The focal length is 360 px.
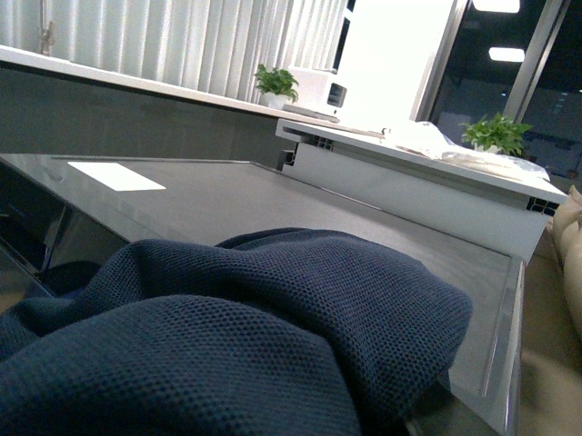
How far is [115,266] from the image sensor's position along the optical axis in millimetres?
86

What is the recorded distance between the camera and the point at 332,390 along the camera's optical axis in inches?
2.36

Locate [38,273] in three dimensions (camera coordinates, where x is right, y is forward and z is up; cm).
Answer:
(-27.3, 38.8, -5.6)

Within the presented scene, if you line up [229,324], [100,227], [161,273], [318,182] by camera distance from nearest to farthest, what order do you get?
[229,324] < [161,273] < [100,227] < [318,182]

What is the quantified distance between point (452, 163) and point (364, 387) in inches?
28.26

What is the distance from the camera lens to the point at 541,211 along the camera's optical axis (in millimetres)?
647

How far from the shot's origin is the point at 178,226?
14.95 inches

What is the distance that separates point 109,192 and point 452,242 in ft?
1.818

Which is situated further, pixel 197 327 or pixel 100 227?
pixel 100 227

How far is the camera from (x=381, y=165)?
78.4cm

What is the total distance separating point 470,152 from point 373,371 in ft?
2.518

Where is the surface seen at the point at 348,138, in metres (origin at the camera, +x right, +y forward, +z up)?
(0.127, 0.806, 0.187)

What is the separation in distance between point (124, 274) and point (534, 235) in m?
0.747

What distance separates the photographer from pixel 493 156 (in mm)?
719

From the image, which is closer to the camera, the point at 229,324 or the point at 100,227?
the point at 229,324

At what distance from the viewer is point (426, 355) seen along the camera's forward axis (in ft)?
0.214

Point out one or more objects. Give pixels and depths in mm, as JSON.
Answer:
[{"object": "white ledge", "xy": [409, 173], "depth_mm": 757}, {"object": "clothes", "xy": [228, 337], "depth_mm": 62}]

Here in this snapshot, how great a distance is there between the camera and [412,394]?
6.2cm
